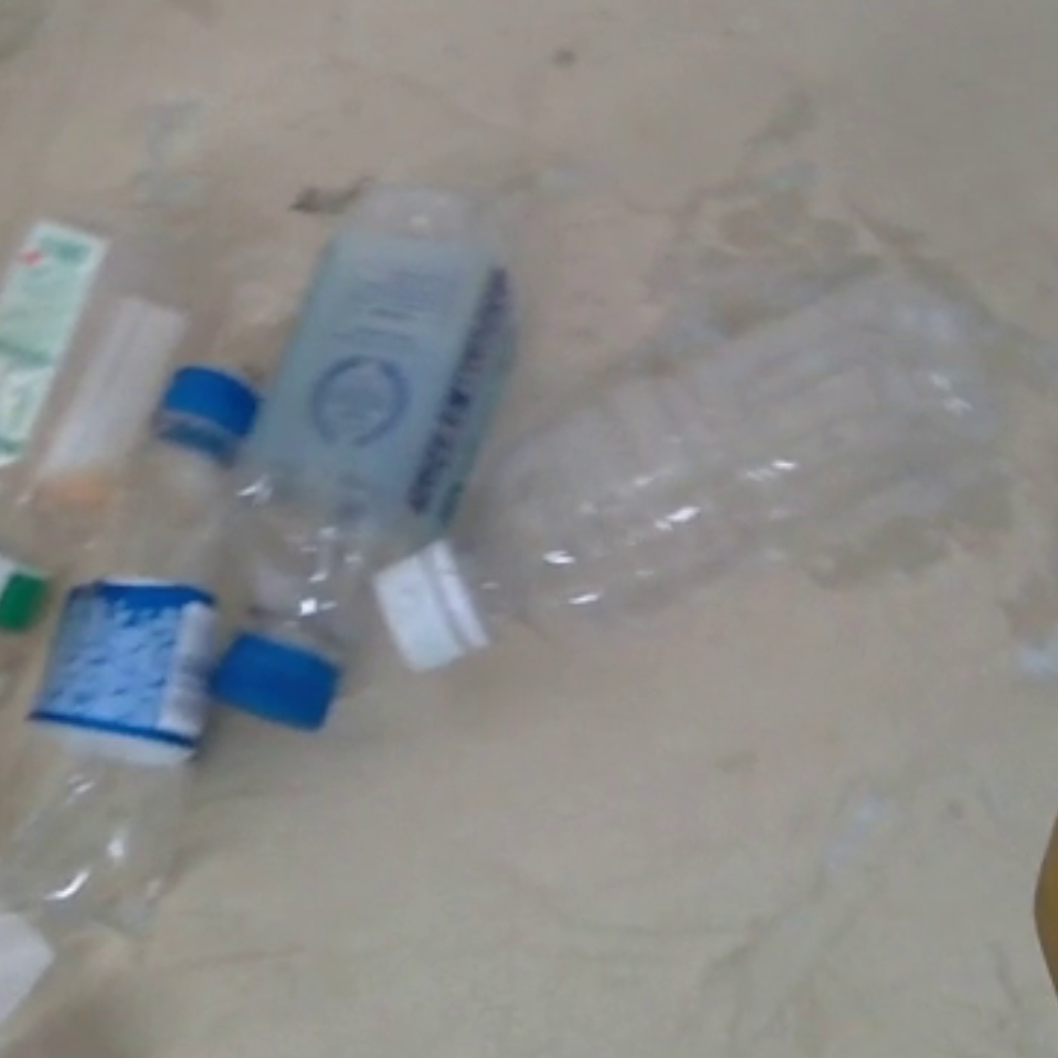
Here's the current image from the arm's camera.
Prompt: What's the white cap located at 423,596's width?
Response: That'd be about 2.4 cm.

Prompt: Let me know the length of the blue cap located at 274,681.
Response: Roughly 3.1 cm.

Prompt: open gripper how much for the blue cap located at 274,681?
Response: I'd estimate 2.0 cm.

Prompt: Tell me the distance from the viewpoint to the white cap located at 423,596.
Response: It's about 29.9 cm away.

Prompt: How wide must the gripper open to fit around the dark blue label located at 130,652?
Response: It's about 4.2 cm across.

